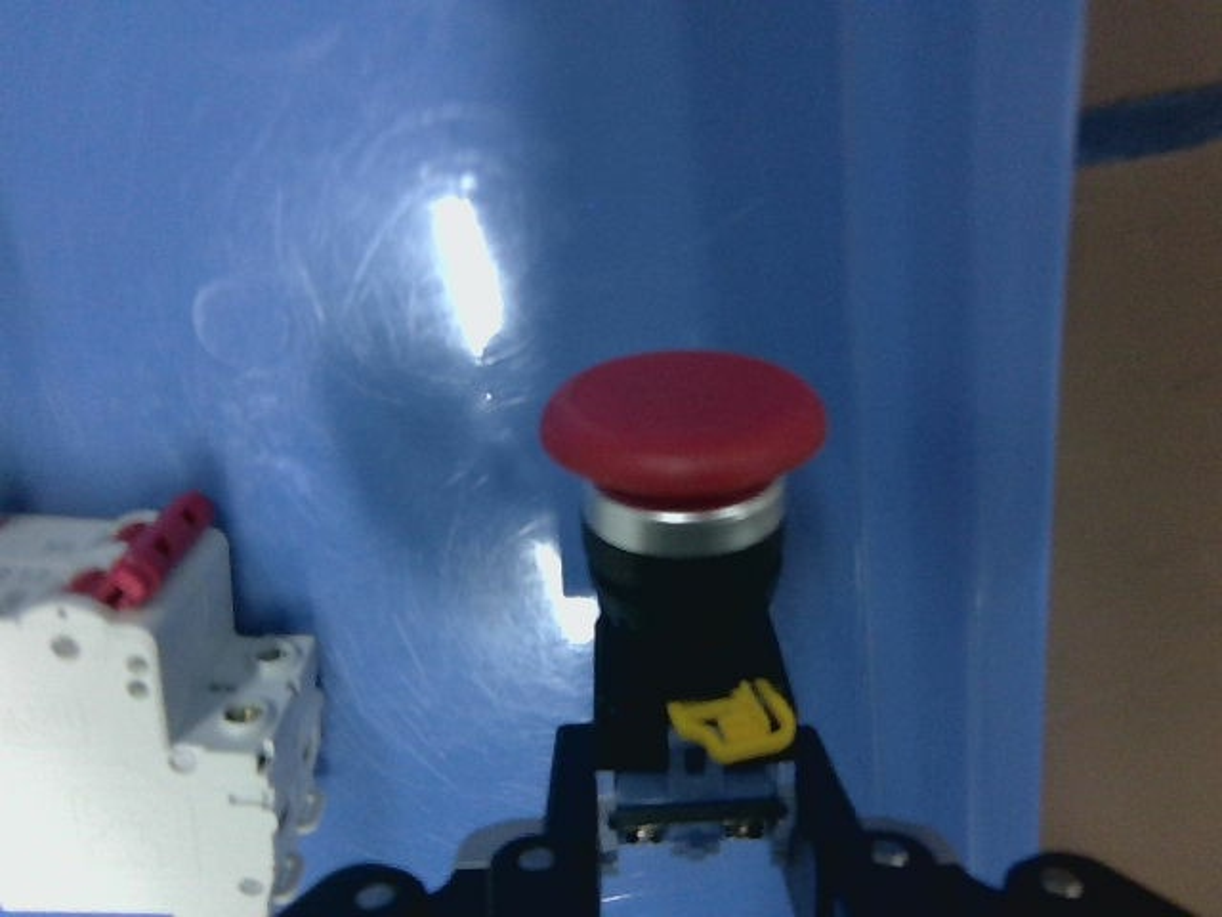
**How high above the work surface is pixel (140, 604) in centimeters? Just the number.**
2.3

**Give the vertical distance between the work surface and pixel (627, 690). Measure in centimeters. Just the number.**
4.9

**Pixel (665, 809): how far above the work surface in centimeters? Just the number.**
6.1

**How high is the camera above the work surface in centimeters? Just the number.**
16.6

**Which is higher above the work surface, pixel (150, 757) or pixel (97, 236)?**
pixel (150, 757)

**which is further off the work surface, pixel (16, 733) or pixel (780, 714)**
pixel (780, 714)

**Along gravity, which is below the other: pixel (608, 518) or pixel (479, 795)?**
pixel (479, 795)

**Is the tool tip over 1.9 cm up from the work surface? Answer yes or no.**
yes

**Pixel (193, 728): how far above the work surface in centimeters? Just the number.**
2.5

